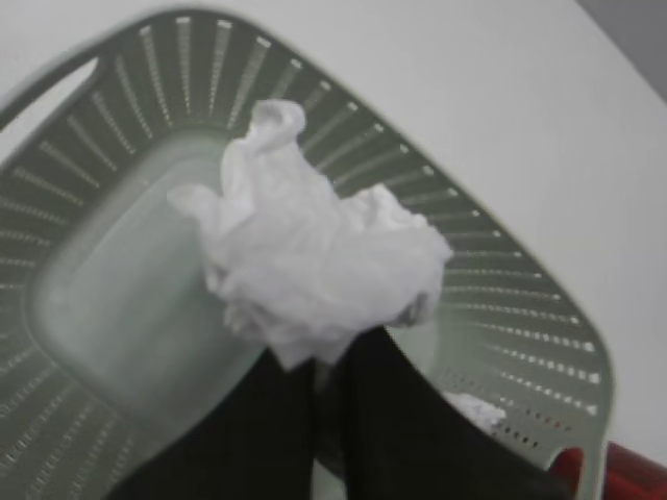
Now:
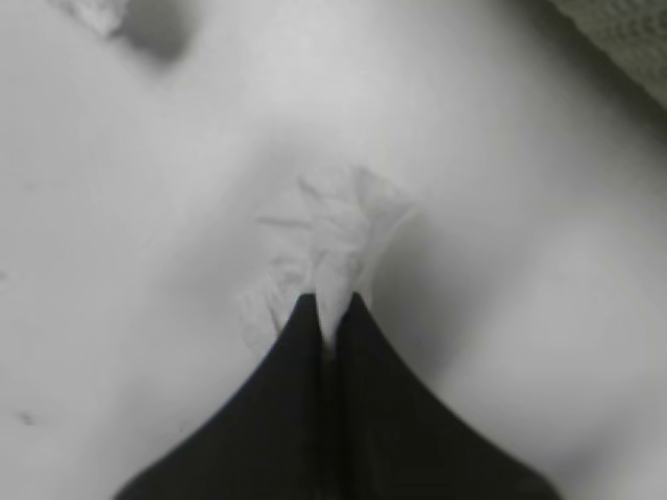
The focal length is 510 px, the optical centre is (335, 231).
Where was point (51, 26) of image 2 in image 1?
out of view
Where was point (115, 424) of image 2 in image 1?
out of view
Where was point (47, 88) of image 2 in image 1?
out of view
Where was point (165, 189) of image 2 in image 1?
out of view
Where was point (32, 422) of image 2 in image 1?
out of view
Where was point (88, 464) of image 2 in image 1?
out of view
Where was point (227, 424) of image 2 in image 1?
on the gripper
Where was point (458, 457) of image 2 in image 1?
on the gripper
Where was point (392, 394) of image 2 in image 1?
on the gripper
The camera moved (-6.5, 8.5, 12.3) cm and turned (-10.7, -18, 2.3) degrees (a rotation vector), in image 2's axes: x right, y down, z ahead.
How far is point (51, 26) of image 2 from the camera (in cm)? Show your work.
Same point in image 1: out of view, so can't triangulate
Estimated depth ~ 13.0 cm
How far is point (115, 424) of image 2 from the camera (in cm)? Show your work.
Same point in image 1: out of view, so can't triangulate
Estimated depth ~ 14.8 cm
